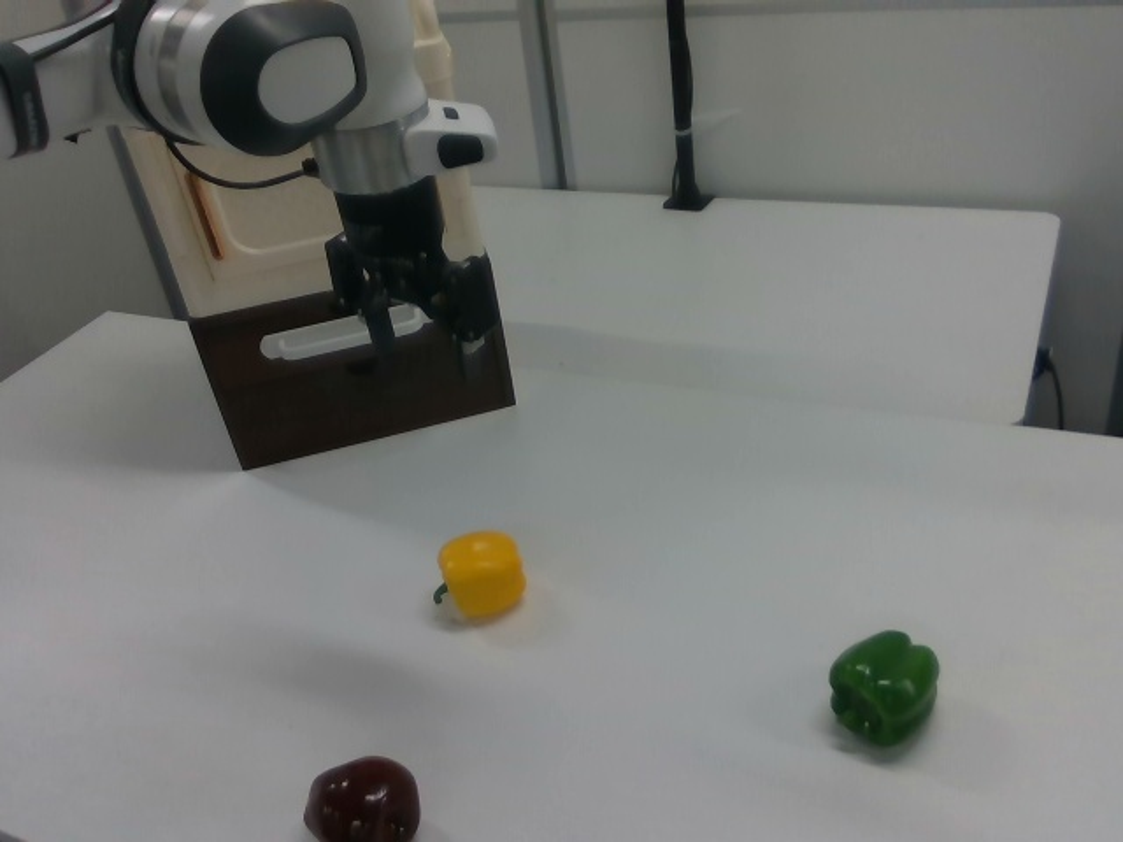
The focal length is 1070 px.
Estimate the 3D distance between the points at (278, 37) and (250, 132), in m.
0.058
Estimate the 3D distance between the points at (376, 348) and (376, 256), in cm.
12.5
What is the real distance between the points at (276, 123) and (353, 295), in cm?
24.7
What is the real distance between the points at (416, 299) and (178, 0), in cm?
26.3
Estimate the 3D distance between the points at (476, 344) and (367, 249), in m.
0.115
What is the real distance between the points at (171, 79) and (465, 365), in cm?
30.6
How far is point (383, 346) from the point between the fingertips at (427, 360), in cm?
4.4
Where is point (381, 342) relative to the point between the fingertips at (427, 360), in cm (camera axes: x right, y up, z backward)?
-4.0, 1.5, -1.3
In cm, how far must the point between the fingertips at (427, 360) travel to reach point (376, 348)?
4.7
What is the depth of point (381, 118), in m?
0.721
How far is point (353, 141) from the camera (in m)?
0.726
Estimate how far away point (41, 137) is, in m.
0.657
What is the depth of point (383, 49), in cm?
69.9
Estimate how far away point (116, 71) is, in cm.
67.8
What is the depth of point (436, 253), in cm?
80.2
